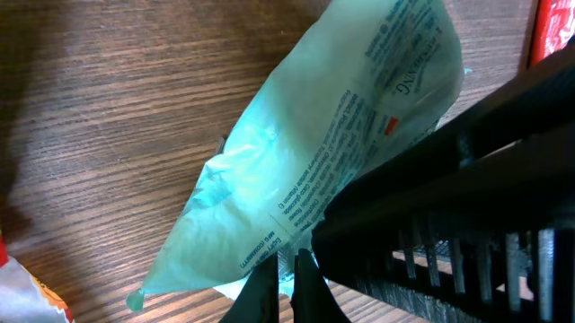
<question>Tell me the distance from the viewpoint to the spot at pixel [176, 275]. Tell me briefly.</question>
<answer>Relative to the camera, the spot at pixel [176, 275] sits at a depth of 3.1 inches.</answer>
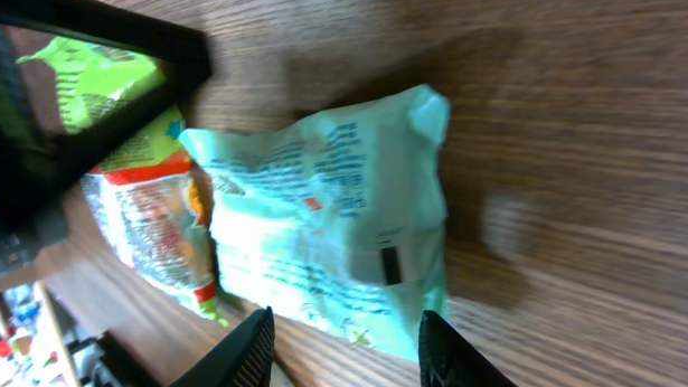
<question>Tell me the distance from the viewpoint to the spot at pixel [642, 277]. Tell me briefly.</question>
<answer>Relative to the camera, the spot at pixel [642, 277] sits at a depth of 3.4 inches.</answer>
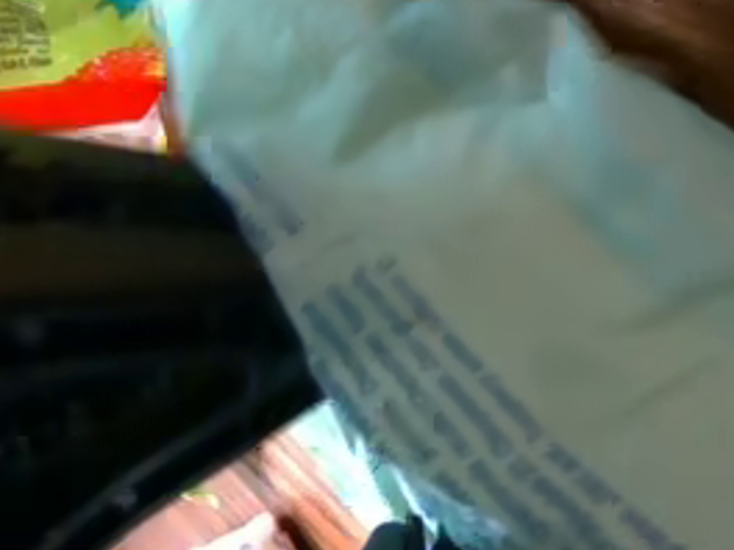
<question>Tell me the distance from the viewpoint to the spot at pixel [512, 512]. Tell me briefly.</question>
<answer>Relative to the camera, the spot at pixel [512, 512] sits at a depth of 2.8 inches.</answer>
